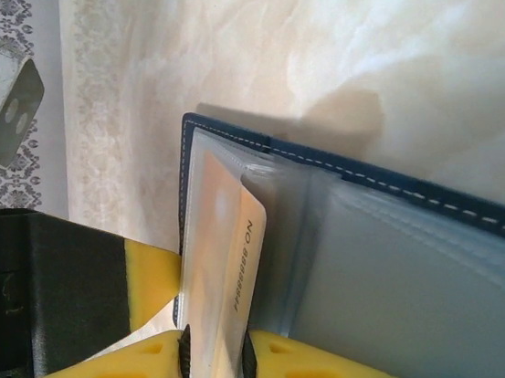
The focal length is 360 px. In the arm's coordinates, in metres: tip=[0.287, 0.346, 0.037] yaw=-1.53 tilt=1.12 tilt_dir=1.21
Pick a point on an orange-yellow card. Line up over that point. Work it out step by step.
Orange-yellow card: at (219, 236)
Going straight down, the gripper lands at: (228, 345)
Gap right in the picture ≈ -0.012 m
Gap up in the picture ≈ 0.027 m
Picture right, in the arm's axes = (cos(yaw), sin(yaw)) = (cos(-1.53), sin(-1.53)) = (0.041, -0.999)
Picture up, in the arm's axes = (-sin(yaw), cos(yaw)) = (0.999, 0.041)
Move = gap right × picture right + gap up × picture up = -0.012 × (0.041, -0.999) + 0.027 × (0.999, 0.041) = (0.026, 0.013) m
Target = tip + move = (0.287, 0.346) + (0.026, 0.013) = (0.313, 0.359) m
Distance to move = √(0.026² + 0.013²) = 0.029 m
Lined up already (within 0.02 m)? 0.029 ≥ 0.02, so no
